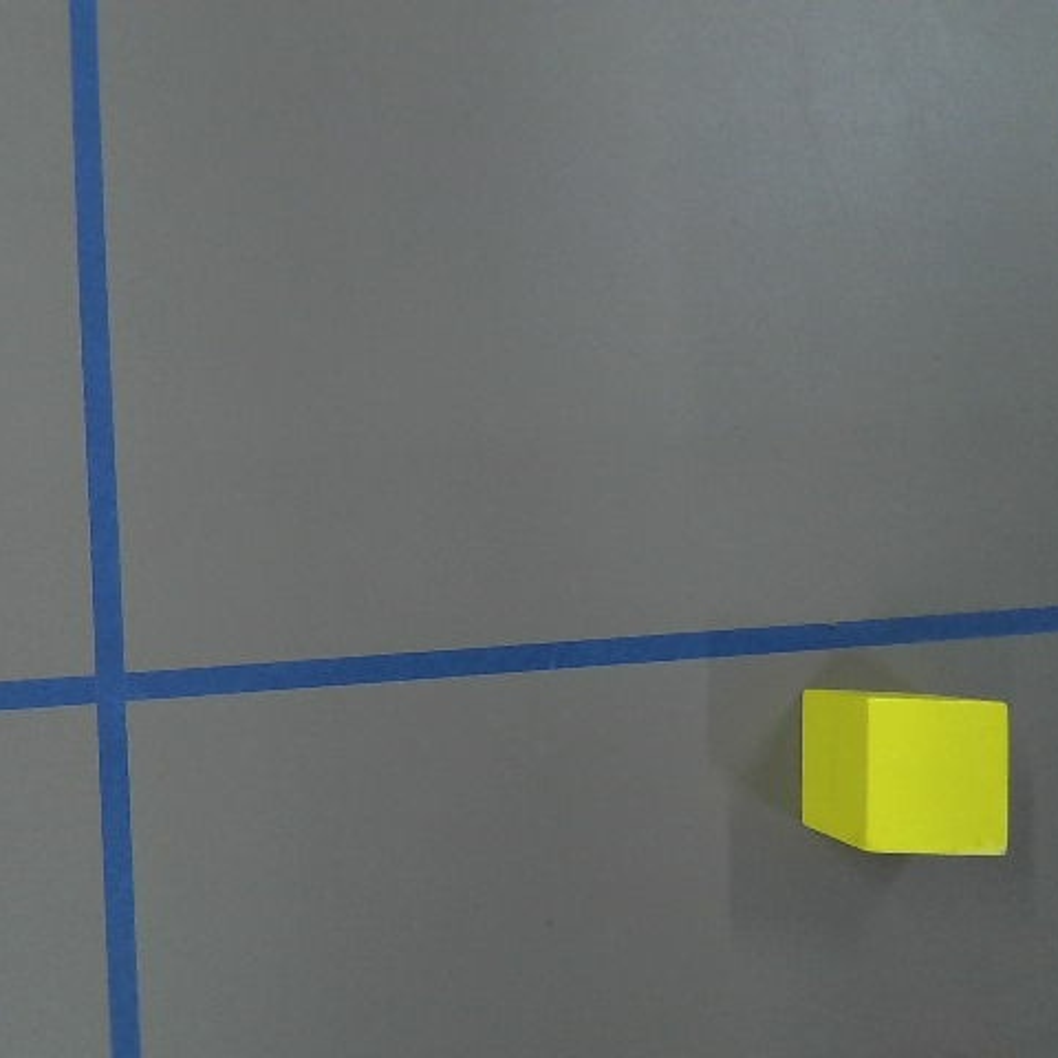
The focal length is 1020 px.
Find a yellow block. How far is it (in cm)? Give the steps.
Pixel: (904, 770)
Opposite edges: (904, 695), (904, 851)
Size in pixels = 851 − 695 = 156 px
Actual size ≈ 5.1 cm
Depth = focal length × actual size ÷ size in pixels = 1020 × 5.1 ÷ 156 = 33.3 cm
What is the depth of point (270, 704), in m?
0.370
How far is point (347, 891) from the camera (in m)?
0.368
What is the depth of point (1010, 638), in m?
0.396
